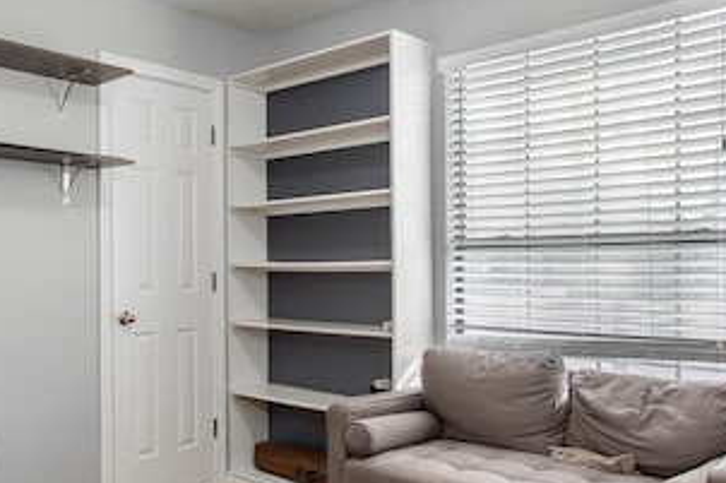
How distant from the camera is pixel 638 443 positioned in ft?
8.62

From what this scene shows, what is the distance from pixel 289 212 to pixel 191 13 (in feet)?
3.79

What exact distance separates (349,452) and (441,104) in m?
1.65

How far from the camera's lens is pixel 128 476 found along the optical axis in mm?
3306

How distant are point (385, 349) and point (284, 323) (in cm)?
53

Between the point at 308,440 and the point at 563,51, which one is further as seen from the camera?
the point at 308,440

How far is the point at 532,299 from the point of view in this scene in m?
3.19

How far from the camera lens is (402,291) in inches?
128

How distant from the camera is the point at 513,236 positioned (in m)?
3.23

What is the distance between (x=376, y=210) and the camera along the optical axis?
142 inches

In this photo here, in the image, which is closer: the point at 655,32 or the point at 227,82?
the point at 655,32

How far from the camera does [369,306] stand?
142 inches

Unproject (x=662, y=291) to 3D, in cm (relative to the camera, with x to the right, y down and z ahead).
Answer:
(109, 20, 289)

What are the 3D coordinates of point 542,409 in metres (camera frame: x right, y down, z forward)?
(0.66, 0.64, 2.85)

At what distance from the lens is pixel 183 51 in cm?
368

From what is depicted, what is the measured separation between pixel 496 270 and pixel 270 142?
1.31 metres

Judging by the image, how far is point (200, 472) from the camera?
3.68 m

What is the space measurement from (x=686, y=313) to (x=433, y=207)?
1123 millimetres

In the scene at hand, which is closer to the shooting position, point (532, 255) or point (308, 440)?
point (532, 255)

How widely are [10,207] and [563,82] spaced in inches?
92.5

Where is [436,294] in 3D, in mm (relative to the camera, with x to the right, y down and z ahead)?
(321, 250, 3421)
